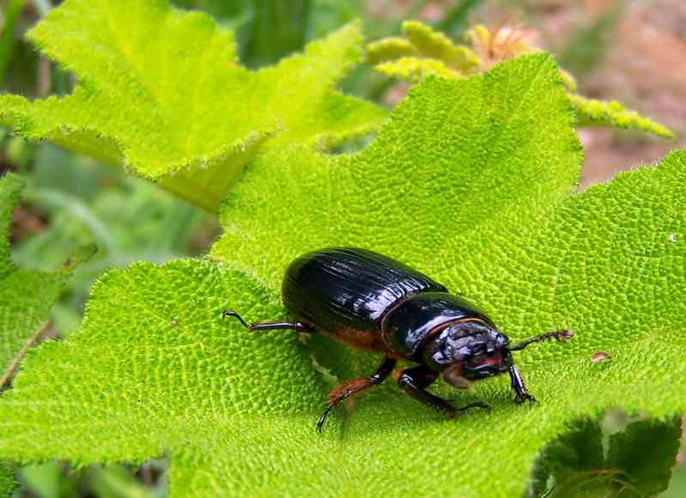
(1) How far into the scene is the black beetle, counting from the camera?
[A] 7.5 cm
[B] 13.8 cm
Solution: [B] 13.8 cm
(2) How far away does the spot at pixel (x=500, y=186) sit from the point where this was shot?
[A] 15.0 cm
[B] 4.0 cm
[C] 7.7 cm
Solution: [A] 15.0 cm
(3) Estimate the camera's range to the spot at pixel (x=634, y=197).
[A] 28.9 cm
[B] 6.7 cm
[C] 13.9 cm
[D] 3.2 cm
Solution: [C] 13.9 cm
(4) How much distance lies between the spot at pixel (x=634, y=197) and the black beetle near (x=397, y=324), point to point?
[A] 1.8 cm
[B] 3.0 cm
Solution: [B] 3.0 cm
(5) So which is further, the spot at pixel (x=130, y=52) or the spot at pixel (x=418, y=315)?
[A] the spot at pixel (x=130, y=52)
[B] the spot at pixel (x=418, y=315)
Solution: [A] the spot at pixel (x=130, y=52)
(6) how far apart the spot at pixel (x=130, y=52) and the spot at pixel (x=500, y=186)
[A] 2.5 cm
[B] 5.5 cm
Solution: [B] 5.5 cm
